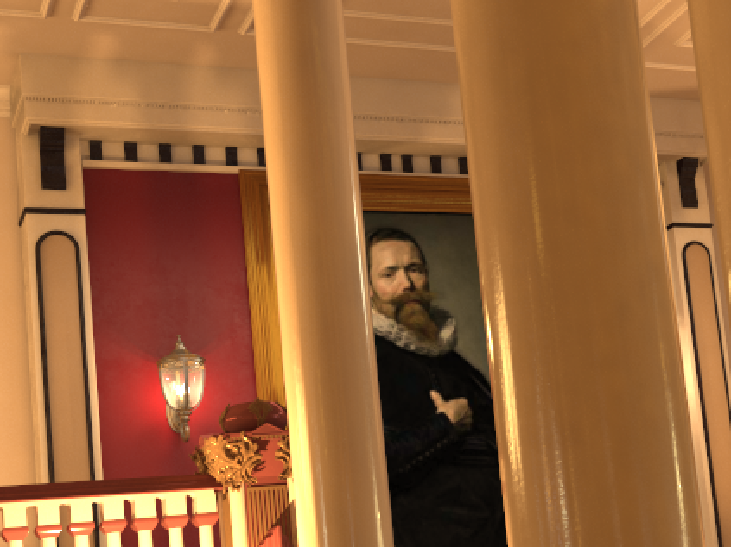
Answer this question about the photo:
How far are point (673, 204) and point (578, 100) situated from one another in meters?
9.78

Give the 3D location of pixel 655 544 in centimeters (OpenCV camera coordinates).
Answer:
(49, 46, 247)

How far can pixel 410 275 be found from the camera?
11.4 metres

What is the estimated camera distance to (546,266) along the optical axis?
2614 millimetres

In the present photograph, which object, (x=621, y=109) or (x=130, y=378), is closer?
(x=621, y=109)

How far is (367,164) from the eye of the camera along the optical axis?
11.6 metres

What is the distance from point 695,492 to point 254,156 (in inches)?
354

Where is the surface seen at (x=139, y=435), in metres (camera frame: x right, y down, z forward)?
(-1.46, 1.10, 10.53)

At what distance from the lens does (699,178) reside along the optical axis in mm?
12363

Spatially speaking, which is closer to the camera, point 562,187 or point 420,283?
point 562,187

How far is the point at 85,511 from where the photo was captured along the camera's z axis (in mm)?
6731

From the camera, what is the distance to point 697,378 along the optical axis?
11.8m

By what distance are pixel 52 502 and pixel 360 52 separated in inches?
200

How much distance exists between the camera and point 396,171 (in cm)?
1170

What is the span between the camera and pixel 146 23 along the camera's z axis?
1027cm

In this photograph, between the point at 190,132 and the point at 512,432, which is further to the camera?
the point at 190,132

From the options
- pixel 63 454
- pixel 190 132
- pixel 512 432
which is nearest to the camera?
pixel 512 432

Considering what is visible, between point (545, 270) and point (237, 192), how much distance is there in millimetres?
8719

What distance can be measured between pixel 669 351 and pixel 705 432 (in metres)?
9.40

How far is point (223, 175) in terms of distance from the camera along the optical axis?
11.2 meters

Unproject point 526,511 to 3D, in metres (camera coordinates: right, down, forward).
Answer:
(0.28, 0.41, 2.56)

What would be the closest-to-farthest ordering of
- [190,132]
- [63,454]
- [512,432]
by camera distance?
[512,432]
[63,454]
[190,132]

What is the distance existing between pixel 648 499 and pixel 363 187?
904 centimetres
